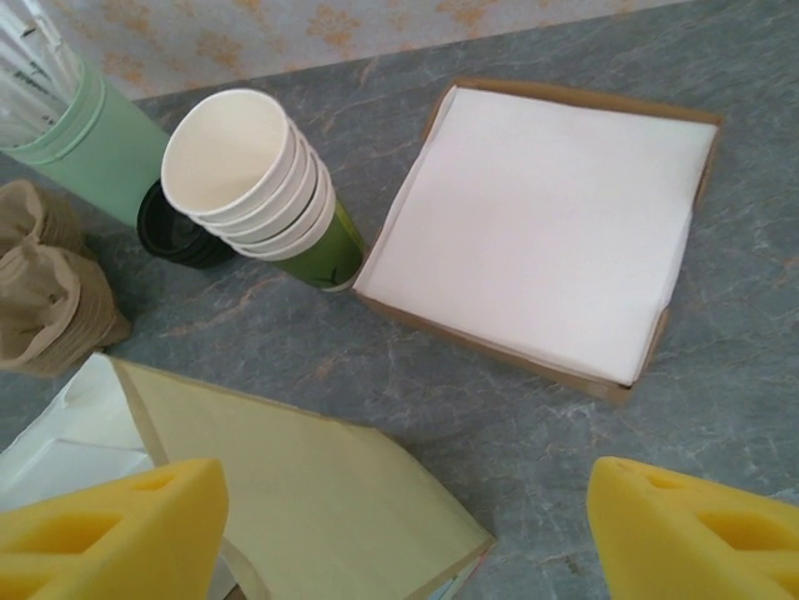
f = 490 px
Dragging the napkin tray near (543, 233) to the right in the image: toward the centre or away from the centre? -> away from the centre
Gust hitting the lids on its outward-facing side: would it move left or right in the photo? -> right
